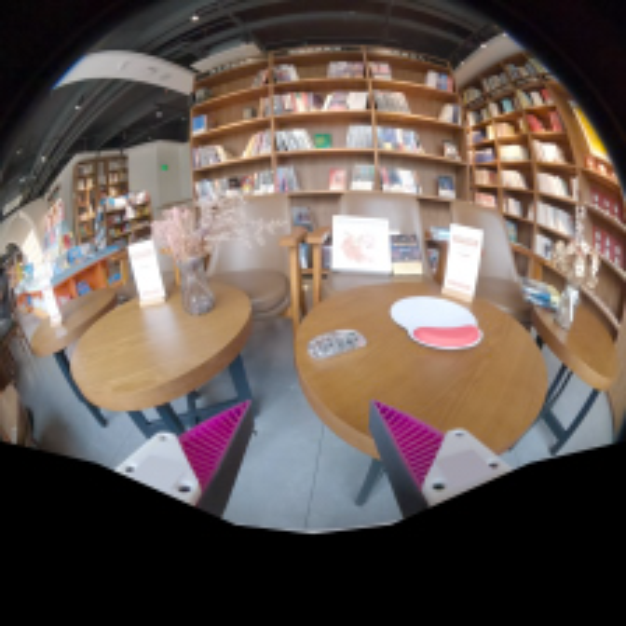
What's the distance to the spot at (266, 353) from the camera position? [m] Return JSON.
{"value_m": 1.383}

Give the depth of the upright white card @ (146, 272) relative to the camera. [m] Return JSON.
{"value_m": 0.663}

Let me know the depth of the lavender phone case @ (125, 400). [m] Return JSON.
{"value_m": null}

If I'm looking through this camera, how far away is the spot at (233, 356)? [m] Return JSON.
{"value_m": 0.519}

